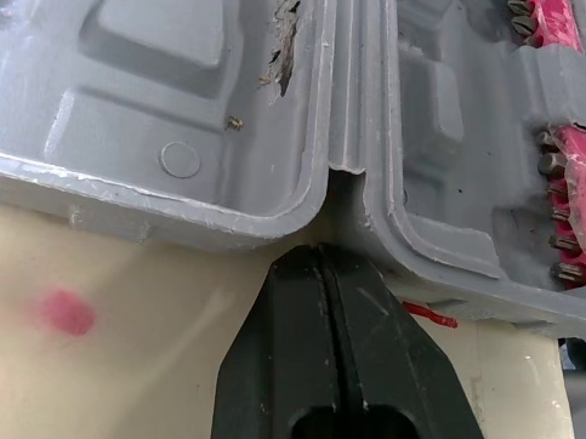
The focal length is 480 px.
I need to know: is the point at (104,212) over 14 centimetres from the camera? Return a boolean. false
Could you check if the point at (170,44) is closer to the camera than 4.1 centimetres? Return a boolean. false
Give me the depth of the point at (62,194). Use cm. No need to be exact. 7 centimetres, roughly.
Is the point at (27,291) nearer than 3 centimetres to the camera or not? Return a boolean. false
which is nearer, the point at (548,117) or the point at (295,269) The point at (295,269).
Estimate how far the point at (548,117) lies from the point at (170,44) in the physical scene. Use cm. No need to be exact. Close to 11 centimetres.
